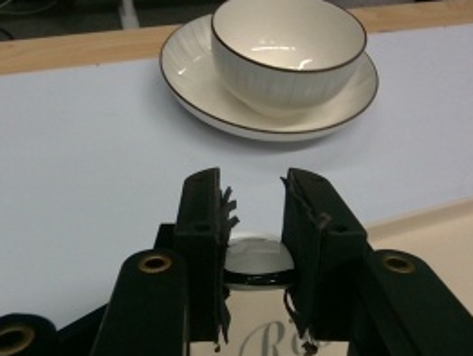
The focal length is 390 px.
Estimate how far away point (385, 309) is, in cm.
6.4
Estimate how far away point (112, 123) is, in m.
0.32
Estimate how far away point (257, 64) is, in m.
0.25
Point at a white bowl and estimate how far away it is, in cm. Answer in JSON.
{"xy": [287, 38], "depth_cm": 33.2}
